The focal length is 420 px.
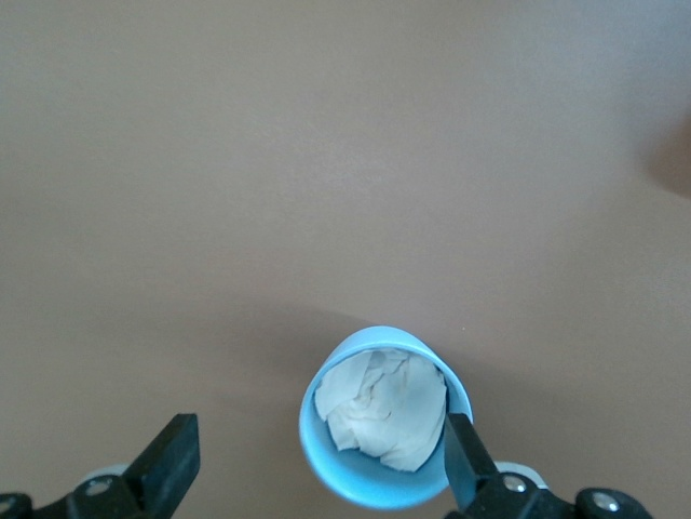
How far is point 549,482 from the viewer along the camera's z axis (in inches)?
11.49

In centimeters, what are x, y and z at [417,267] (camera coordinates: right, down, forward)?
(4.8, 0.2, 29.2)

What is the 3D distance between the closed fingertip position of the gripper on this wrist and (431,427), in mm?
75

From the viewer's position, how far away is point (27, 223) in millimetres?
303

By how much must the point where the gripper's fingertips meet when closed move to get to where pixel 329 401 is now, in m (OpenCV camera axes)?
(0.001, 0.007, 0.048)

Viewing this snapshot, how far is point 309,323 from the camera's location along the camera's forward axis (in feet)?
0.97

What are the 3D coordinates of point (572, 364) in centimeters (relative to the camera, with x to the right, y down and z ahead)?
(15.5, 7.0, 28.9)

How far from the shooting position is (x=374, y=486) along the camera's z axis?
0.20 metres

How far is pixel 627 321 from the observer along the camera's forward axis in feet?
0.94

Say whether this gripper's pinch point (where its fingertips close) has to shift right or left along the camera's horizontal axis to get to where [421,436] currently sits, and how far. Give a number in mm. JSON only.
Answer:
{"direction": "right", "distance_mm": 47}

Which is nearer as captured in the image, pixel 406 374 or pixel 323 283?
pixel 406 374

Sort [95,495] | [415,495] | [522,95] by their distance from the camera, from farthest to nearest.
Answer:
[522,95]
[415,495]
[95,495]

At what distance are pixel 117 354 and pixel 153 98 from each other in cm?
18.6

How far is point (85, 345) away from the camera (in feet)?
1.00

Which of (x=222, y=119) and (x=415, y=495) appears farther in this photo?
(x=222, y=119)

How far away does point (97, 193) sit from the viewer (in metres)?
0.30

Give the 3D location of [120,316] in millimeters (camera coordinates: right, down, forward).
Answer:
(-166, 38, 303)

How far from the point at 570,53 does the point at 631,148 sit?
76 millimetres

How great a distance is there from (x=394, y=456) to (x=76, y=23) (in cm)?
35.7

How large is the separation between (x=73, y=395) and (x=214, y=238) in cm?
15.7

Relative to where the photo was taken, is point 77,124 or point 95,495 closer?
point 95,495

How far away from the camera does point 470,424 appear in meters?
0.14

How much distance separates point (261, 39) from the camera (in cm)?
29.1

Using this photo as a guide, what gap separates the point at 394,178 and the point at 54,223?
0.25 m

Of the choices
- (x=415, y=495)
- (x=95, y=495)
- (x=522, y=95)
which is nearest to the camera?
(x=95, y=495)

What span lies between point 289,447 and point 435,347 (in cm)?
12.7

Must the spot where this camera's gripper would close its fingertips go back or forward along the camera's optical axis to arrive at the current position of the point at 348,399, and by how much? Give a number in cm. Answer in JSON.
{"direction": "forward", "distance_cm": 5.0}
